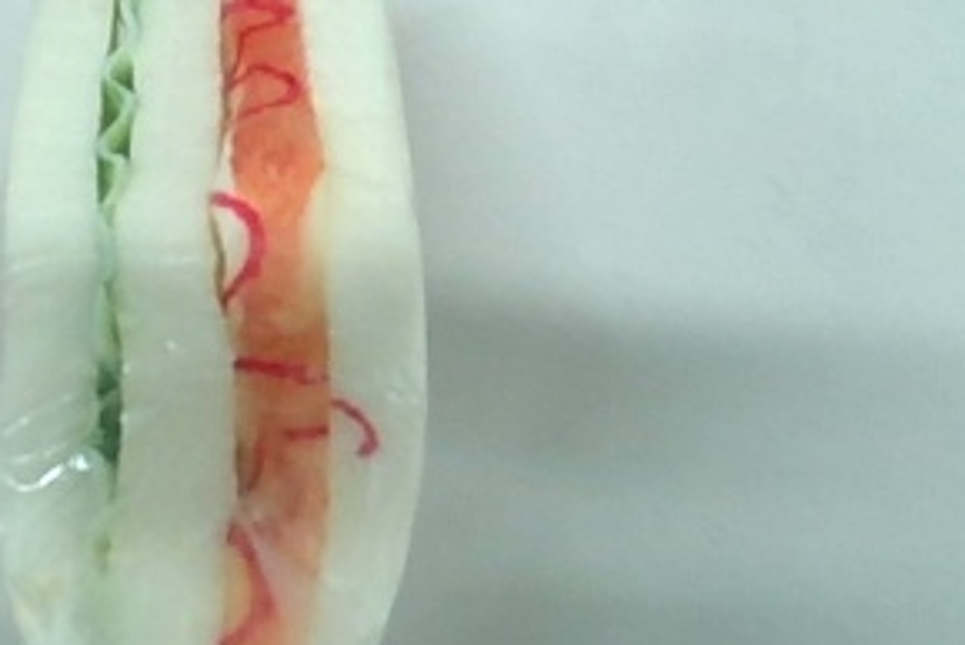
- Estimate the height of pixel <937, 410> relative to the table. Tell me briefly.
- It's 0 centimeters up.
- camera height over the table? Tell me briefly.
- It's 25 centimeters up.
